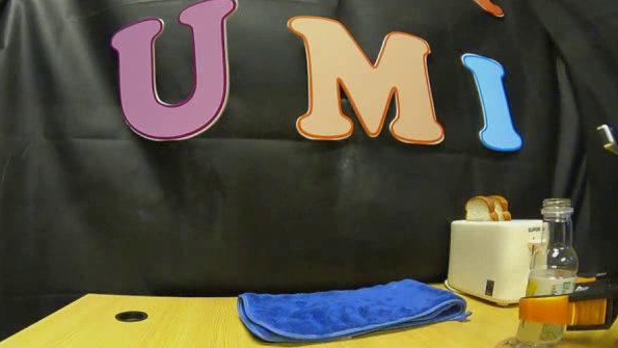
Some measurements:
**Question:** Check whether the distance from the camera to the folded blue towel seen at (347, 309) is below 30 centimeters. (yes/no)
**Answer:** No

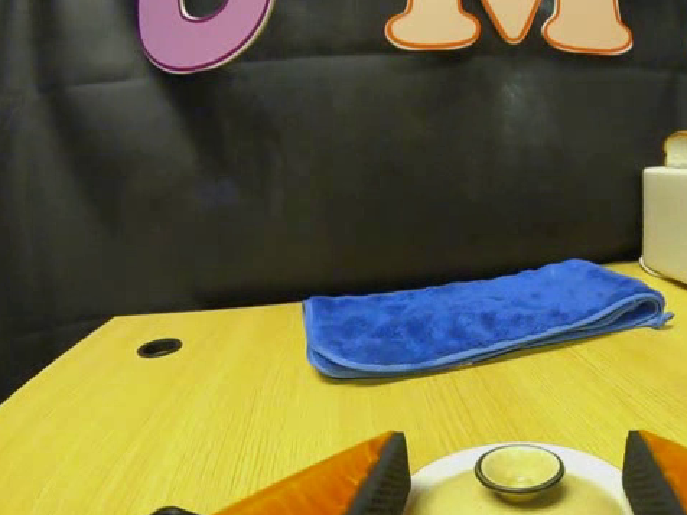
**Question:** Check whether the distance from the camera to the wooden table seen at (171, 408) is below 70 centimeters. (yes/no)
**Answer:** Yes

